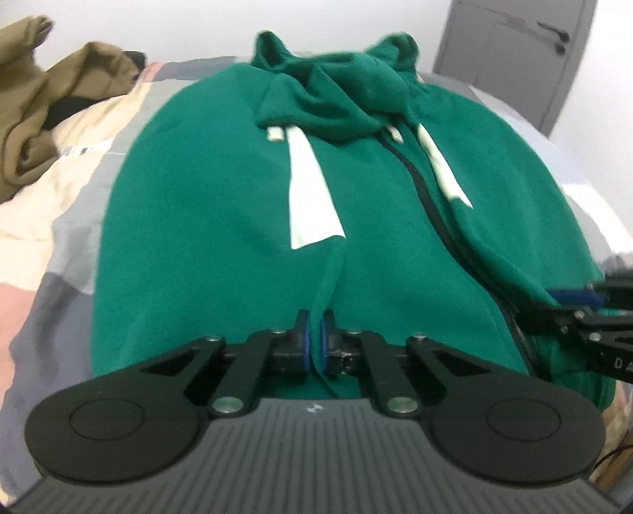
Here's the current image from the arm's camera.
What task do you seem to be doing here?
Handling or folding clothes
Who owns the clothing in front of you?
Can't tell from the photo
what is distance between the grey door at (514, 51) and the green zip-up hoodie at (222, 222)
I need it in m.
1.445 m
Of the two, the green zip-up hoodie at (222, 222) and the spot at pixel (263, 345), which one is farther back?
the green zip-up hoodie at (222, 222)
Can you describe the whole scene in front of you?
A green zip-up garment with wide white drawstrings is spread out on patterned fabric in grey, cream and pink, with a black gripper at its lower edge. Part of another dark gripper or arm reaches in from the right, and a crumpled brown garment lies at the upper left. Behind are white walls and a grey door.
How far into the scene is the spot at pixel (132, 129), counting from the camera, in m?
0.331 m
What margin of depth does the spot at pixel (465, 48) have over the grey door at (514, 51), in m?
0.298 m
